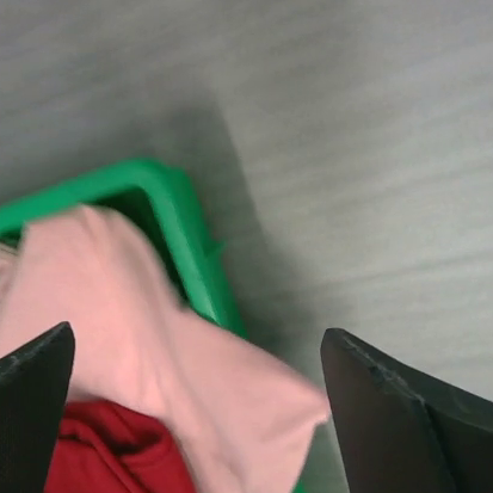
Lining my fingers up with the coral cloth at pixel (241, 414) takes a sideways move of 19 mm to the right.
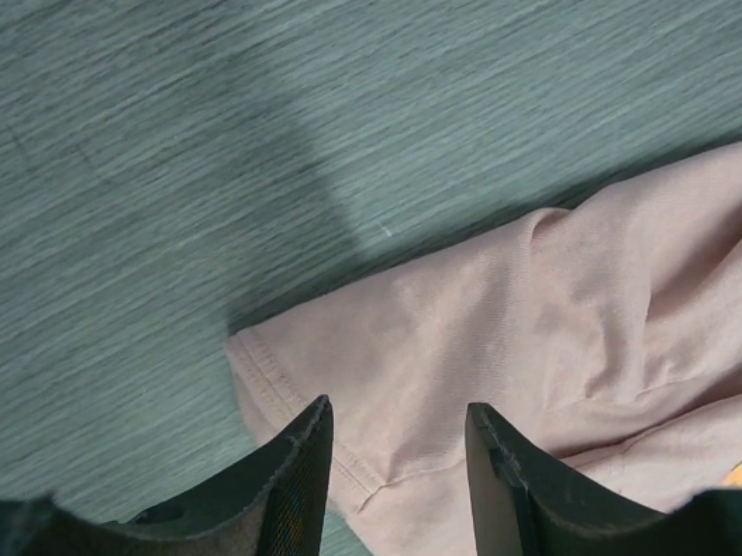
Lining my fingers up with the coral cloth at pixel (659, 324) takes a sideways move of 97 mm to the right.
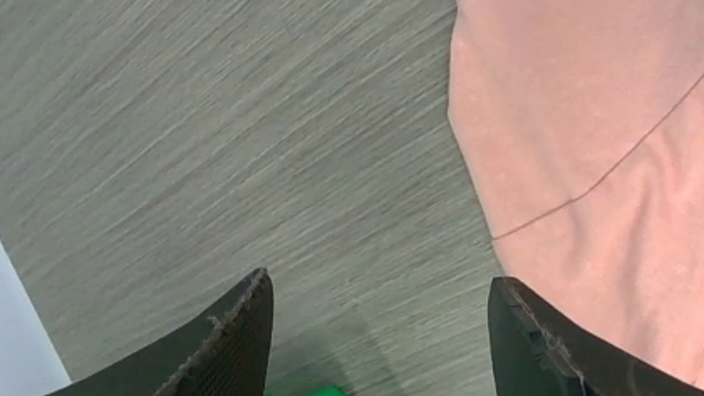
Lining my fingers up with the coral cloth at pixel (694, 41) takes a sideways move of 118 mm to the right.
